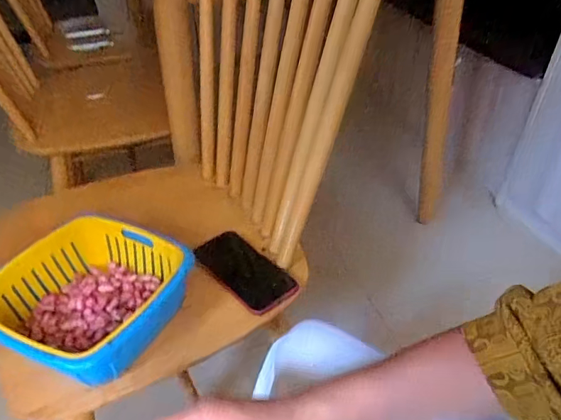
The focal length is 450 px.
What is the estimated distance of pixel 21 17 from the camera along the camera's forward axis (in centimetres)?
129.2

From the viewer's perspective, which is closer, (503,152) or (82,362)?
(82,362)

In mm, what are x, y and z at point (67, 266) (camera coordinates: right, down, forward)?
(-282, 78, 595)

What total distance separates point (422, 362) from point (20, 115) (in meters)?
0.924

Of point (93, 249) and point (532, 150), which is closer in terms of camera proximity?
point (93, 249)

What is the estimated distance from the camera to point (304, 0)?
1.774 ft

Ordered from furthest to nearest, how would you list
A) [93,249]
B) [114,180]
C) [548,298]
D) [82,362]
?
[114,180]
[93,249]
[82,362]
[548,298]

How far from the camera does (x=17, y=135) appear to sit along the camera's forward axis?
96.1cm

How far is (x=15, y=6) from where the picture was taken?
4.220 feet

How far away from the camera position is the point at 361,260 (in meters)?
1.494

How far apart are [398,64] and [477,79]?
23.5cm

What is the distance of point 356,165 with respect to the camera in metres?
1.526

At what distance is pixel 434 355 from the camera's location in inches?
14.93

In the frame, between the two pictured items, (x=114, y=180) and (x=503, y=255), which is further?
(x=503, y=255)

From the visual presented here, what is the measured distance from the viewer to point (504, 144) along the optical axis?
1.294 m

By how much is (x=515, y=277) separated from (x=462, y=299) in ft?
0.589

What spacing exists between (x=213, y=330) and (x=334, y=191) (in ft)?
3.239

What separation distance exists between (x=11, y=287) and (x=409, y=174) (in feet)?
4.124

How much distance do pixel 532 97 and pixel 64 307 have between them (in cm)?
122.9

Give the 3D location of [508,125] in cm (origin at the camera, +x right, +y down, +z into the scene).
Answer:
(64.4, -23.1, 127.0)

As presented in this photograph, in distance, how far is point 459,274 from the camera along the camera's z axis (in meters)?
1.474

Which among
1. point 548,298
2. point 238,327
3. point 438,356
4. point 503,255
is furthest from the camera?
point 503,255

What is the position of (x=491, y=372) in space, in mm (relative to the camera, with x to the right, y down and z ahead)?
(173, 134, 350)
